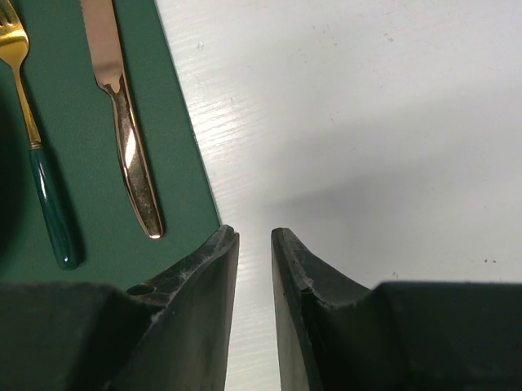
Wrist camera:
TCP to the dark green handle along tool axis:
0.041 meters
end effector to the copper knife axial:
0.114 meters
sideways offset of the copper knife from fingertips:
0.091 meters to the left
